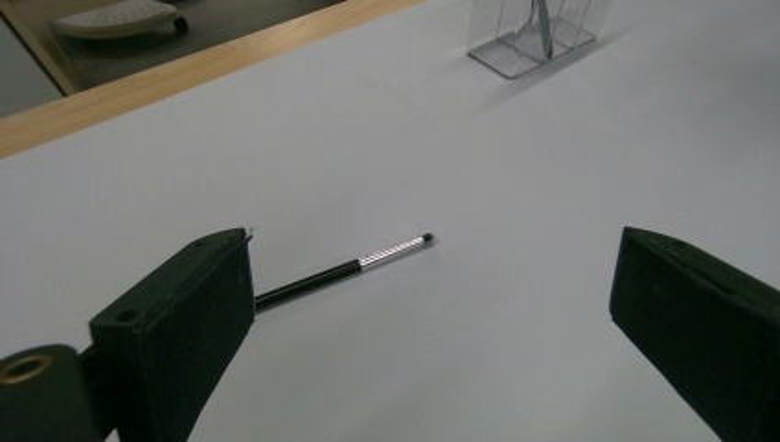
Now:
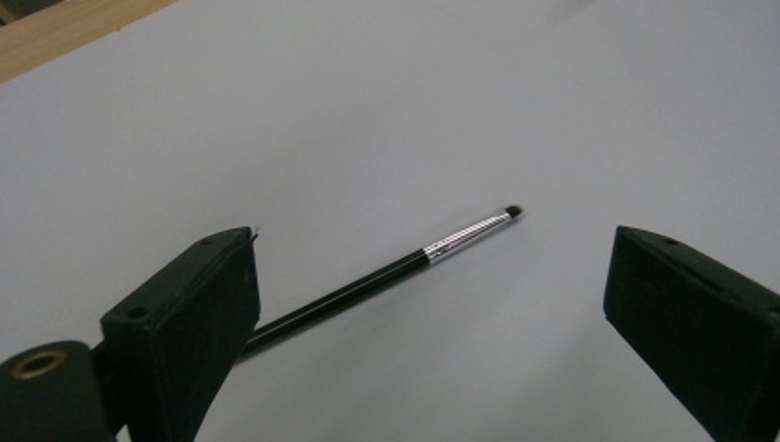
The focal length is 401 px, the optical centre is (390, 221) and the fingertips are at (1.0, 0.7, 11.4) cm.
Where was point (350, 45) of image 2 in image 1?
[329, 119]
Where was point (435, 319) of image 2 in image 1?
[360, 309]
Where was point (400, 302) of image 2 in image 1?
[336, 297]
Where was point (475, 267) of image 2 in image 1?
[395, 275]
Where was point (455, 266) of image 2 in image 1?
[380, 274]
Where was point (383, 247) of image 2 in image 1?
[330, 257]
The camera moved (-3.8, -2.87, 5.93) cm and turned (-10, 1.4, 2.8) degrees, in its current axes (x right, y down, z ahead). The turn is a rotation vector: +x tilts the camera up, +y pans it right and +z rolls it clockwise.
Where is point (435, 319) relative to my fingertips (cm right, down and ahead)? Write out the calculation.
Same point in image 1: (360, 309)
Lens distortion: small
Corrected for the turn = (360, 309) rotated by (10, -1.4, -2.8) degrees = (353, 239)
Parallax in x = 353 − 435 = -82 px
Pixels from centre = 353 − 390 = -37 px
Depth = (focal length × move right − pixels from centre × move ahead) ÷ parallax = (401 × (-3.8) − (-37) × 5.93) ÷ (-82) = (-1523.8 − (-219.41)) ÷ (-82) = -1304.39 ÷ (-82) = 15.9 cm
Right of the camera = (x − centre x) × depth ÷ focal length = (435 − 390) × 15.9 ÷ 401 = 1.8 cm
Down from the camera = (y − centre y) × depth ÷ focal length = (319 − 221) × 15.9 ÷ 401 = 3.9 cm
Offset = (right, down, depth) − fingertips = (1.8, 3.9, 15.9) − (1.0, 0.7, 11.4) = (0.8, 3.2, 4.5) cm
Between the fingers? no
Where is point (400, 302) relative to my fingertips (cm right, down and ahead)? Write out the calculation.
Same point in image 1: (336, 297)
Lens distortion: small
Corrected for the turn = (336, 297) rotated by (10, -1.4, -2.8) degrees = (329, 229)
Parallax in y = 229 − 302 = -73 px
Pixels from centre = 229 − 221 = 8 px
Depth = (focal length × move down − pixels from centre × move ahead) ÷ parallax = (401 × (-2.87) − 8 × 5.93) ÷ (-73) = (-1150.87 − 47.44) ÷ (-73) = -1198.31 ÷ (-73) = 16.4 cm
Right of the camera = (x − centre x) × depth ÷ focal length = (400 − 390) × 16.4 ÷ 401 = 0.4 cm
Down from the camera = (y − centre y) × depth ÷ focal length = (302 − 221) × 16.4 ÷ 401 = 3.3 cm
Offset = (right, down, depth) − fingertips = (0.4, 3.3, 16.4) − (1.0, 0.7, 11.4) = (-0.6, 2.6, 5.0) cm
Between the fingers? no
